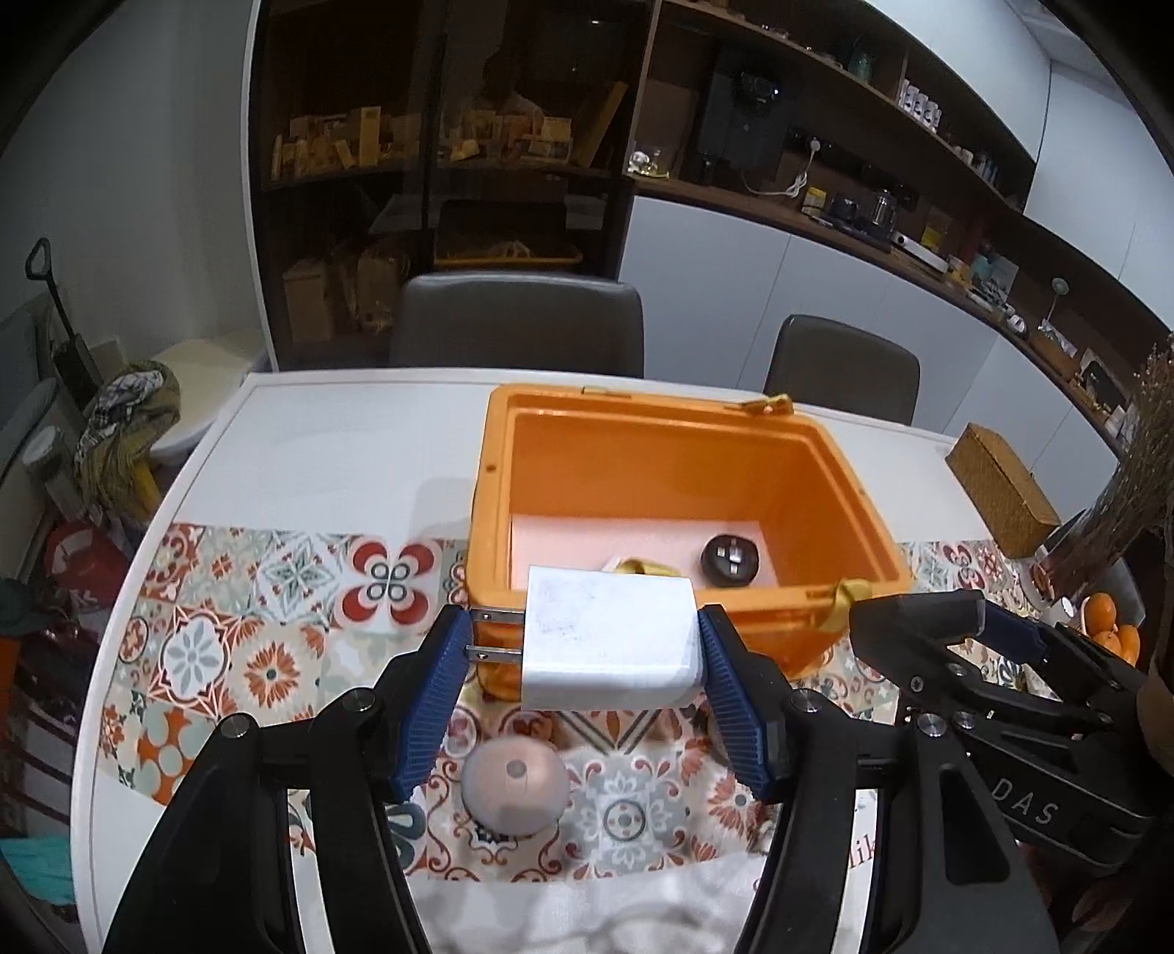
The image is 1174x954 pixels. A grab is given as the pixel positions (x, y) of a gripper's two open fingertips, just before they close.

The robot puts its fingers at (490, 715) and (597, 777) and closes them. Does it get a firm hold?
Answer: No

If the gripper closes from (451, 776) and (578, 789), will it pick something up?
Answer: Yes

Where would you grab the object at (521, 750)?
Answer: [[449, 780], [580, 791]]

